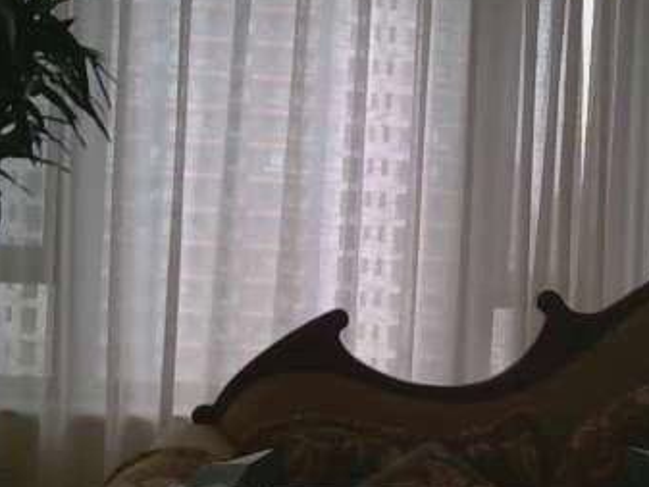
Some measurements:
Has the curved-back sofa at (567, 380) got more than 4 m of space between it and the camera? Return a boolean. False
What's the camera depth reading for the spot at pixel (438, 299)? The camera is 2.48 m from the spot at pixel (438, 299).
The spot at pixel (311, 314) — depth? 2.46 m.
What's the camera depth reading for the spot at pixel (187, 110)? Close to 2.50 m.
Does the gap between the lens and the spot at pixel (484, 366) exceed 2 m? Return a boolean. True
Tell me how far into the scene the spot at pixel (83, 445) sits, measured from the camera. Looks like 2.48 m.
